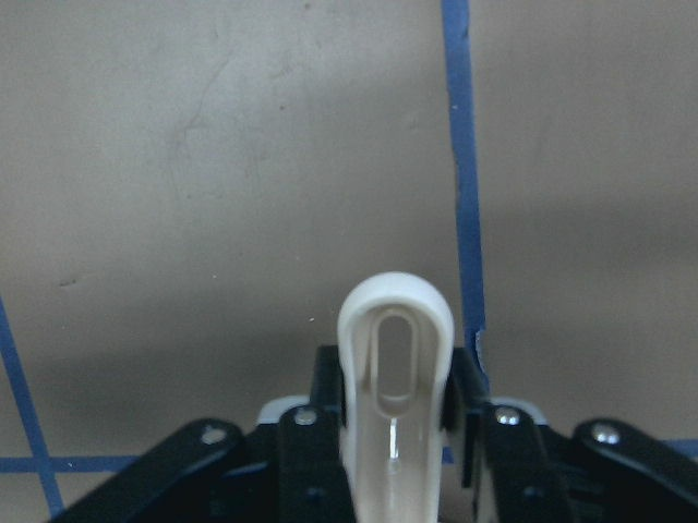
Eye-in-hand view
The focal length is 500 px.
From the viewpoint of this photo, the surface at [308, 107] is 21.2 cm away.
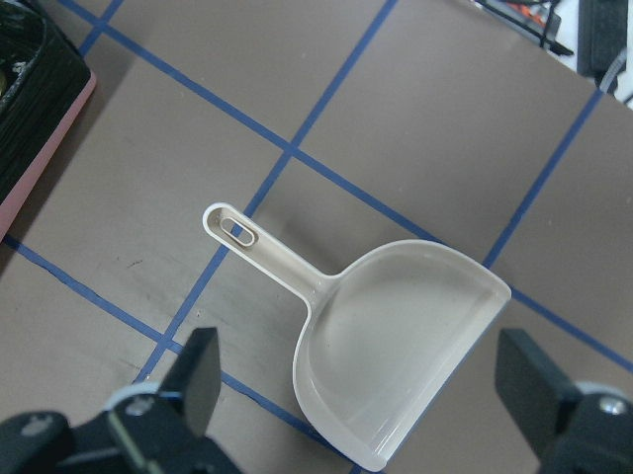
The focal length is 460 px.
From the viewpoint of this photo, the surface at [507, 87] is 49.3 cm away.
